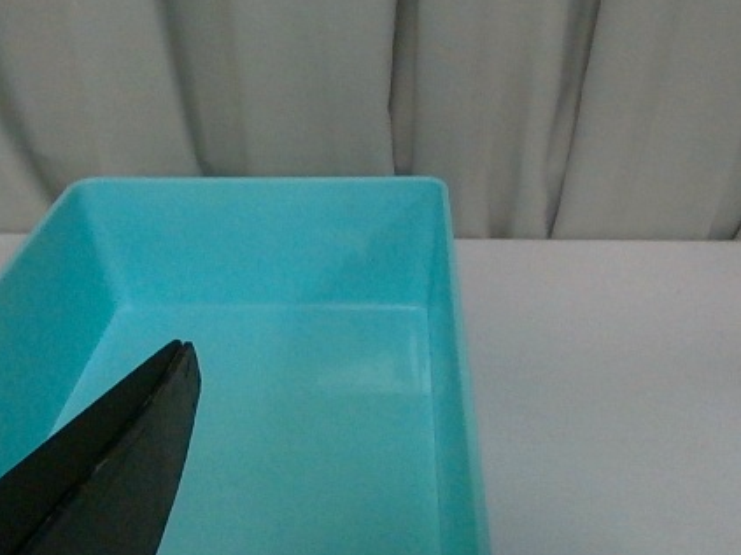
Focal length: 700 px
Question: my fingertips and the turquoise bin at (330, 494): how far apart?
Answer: Roughly 300 mm

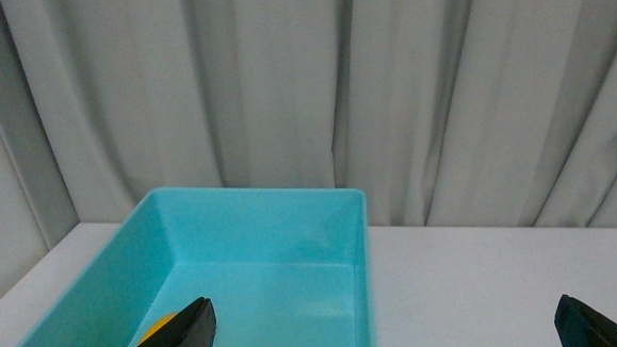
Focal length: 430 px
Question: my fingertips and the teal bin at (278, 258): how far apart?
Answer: Roughly 391 mm

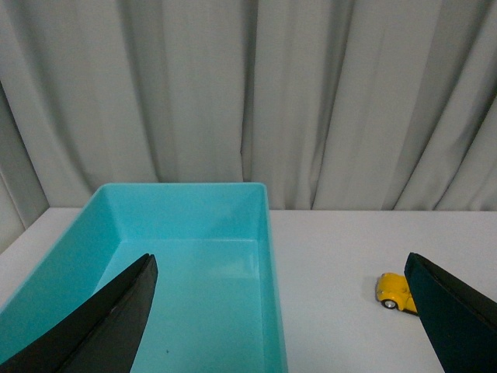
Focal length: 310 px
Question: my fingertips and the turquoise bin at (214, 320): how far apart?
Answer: Roughly 304 mm

